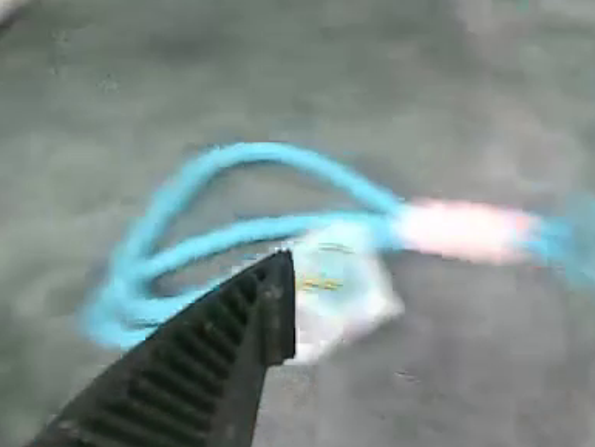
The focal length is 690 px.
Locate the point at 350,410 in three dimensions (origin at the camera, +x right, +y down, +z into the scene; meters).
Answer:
(0.016, 0.056, 0.216)

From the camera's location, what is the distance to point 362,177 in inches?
7.99

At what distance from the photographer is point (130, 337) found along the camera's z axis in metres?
0.205

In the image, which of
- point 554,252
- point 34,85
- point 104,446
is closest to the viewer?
point 104,446

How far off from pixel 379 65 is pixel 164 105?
0.202ft

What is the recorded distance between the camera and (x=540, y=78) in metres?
0.203

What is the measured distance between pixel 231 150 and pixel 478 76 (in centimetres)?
7.6

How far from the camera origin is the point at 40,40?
188 millimetres

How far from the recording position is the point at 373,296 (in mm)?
198

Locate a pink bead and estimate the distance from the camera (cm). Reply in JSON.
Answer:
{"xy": [467, 229], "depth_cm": 20.2}

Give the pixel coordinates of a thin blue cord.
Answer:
(252, 156)

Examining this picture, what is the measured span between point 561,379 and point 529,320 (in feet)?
0.075

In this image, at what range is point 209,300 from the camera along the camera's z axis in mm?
116

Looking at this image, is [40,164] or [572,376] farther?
[572,376]

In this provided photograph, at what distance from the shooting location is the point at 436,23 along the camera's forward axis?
19.7cm

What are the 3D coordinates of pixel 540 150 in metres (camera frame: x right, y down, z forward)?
(0.074, -0.022, 0.207)

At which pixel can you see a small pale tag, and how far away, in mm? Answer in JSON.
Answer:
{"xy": [336, 291], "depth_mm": 197}

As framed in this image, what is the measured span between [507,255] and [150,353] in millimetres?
138

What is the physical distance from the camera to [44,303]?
0.201 metres

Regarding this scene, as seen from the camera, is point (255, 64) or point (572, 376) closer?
point (255, 64)
